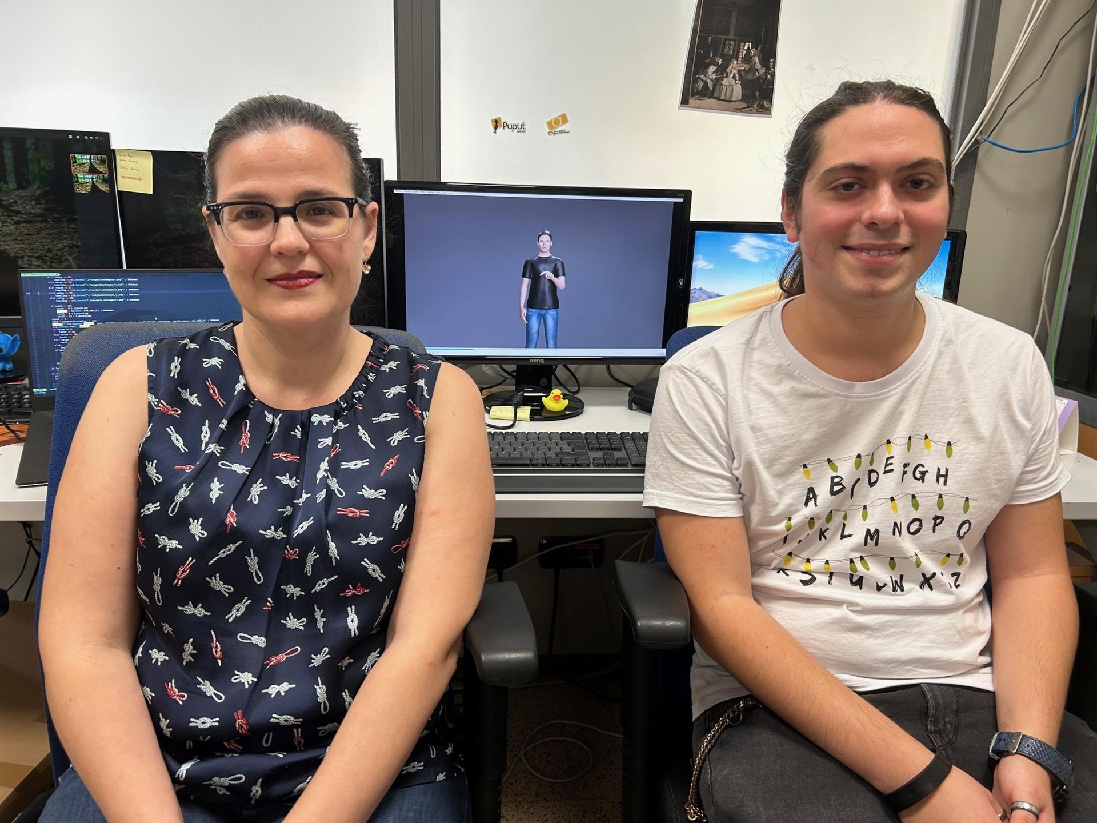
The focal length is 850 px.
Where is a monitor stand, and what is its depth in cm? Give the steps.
Location: (535, 393)
Opposite edges: (485, 398), (583, 404)
Size in pixels = sqrt((583 - 485)^2 + (404 - 398)^2) = 98 px
Real size: about 17.3 cm
Depth = focal length * real size / size in pixels = 850 * 17.3 / 98 = 150.1 cm
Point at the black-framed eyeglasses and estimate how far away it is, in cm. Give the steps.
Location: (269, 215)
Opposite edges: (216, 222), (368, 204)
Size in pixels = sqrt((368 - 216)^2 + (222 - 204)^2) = 153 px
Real size: about 15.8 cm
Depth = focal length * real size / size in pixels = 850 * 15.8 / 153 = 87.8 cm
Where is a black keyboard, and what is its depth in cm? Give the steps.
Location: (568, 461)
Opposite edges: (492, 461), (644, 461)
Size in pixels = 644 - 492 = 152 px
Real size: about 20.8 cm
Depth = focal length * real size / size in pixels = 850 * 20.8 / 152 = 116.3 cm
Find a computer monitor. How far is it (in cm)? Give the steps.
Location: (506, 267)
Opposite edges: (389, 264), (684, 278)
Size in pixels = sqrt((684 - 389)^2 + (278 - 264)^2) = 295 px
Real size: about 48.7 cm
Depth = focal length * real size / size in pixels = 850 * 48.7 / 295 = 140.3 cm
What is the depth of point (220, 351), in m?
0.948
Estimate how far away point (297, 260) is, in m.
0.876
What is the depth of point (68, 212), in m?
1.467
